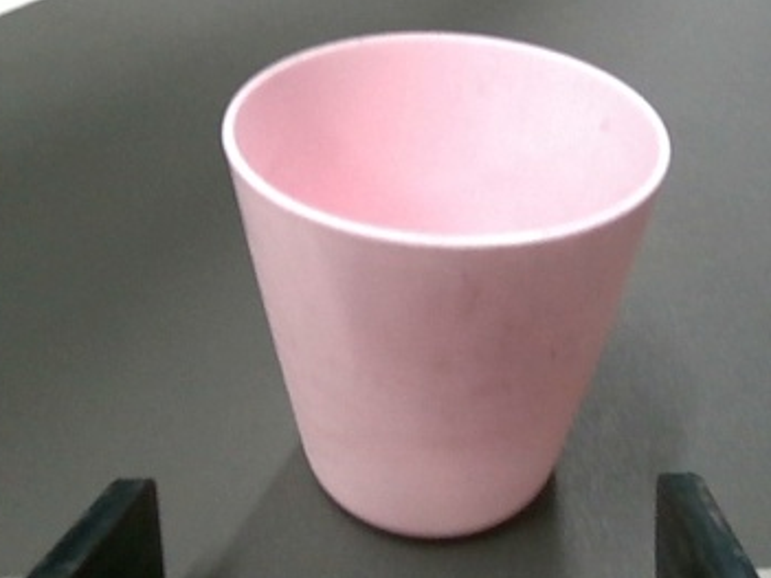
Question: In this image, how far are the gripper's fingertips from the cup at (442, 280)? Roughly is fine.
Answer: 7cm

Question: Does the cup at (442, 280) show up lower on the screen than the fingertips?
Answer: no

